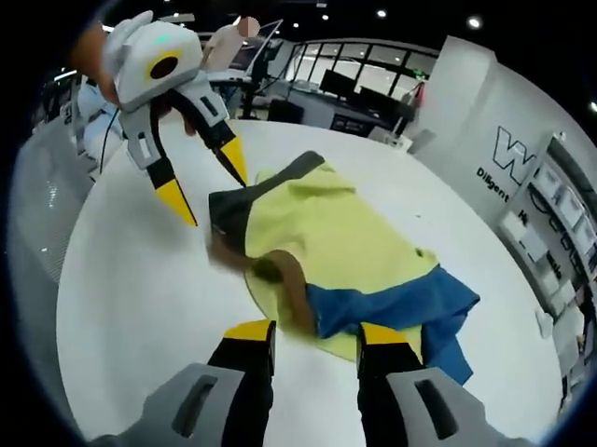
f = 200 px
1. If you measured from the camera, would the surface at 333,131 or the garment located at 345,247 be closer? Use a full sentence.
When the surface at 333,131 and the garment located at 345,247 are compared by distance to the camera, the closer is the garment located at 345,247.
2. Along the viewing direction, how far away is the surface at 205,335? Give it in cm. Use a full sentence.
The surface at 205,335 appears at a camera distance of 11.8 cm.
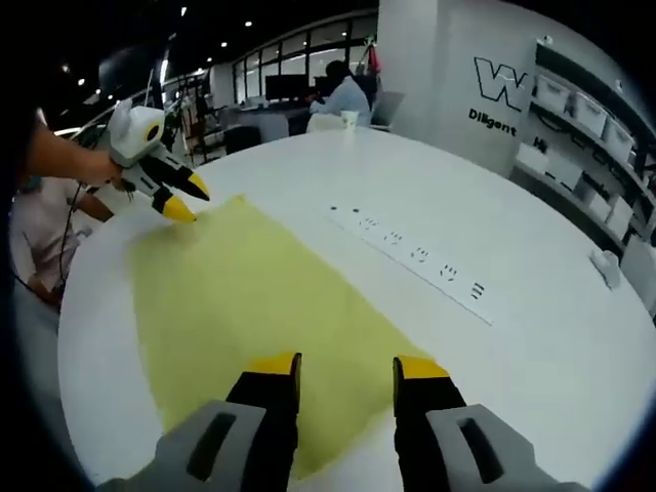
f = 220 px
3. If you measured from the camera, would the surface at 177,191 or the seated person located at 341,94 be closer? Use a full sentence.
When the surface at 177,191 and the seated person located at 341,94 are compared by distance to the camera, the closer is the surface at 177,191.
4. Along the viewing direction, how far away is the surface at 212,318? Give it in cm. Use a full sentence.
The surface at 212,318 appears at a camera distance of 17.7 cm.
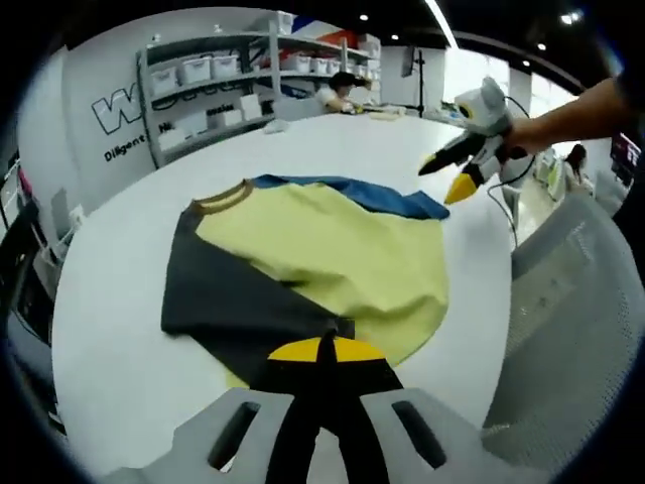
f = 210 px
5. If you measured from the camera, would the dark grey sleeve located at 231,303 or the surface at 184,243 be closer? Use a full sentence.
When the dark grey sleeve located at 231,303 and the surface at 184,243 are compared by distance to the camera, the closer is the dark grey sleeve located at 231,303.
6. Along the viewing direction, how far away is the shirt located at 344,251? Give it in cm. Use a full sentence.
The shirt located at 344,251 appears at a camera distance of 26.2 cm.
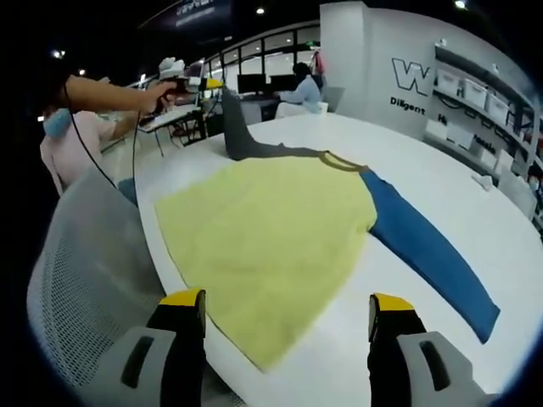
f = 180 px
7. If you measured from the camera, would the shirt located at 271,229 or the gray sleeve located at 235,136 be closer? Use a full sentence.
When the shirt located at 271,229 and the gray sleeve located at 235,136 are compared by distance to the camera, the closer is the shirt.
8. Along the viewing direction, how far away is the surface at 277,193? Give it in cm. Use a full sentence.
The surface at 277,193 appears at a camera distance of 32.8 cm.
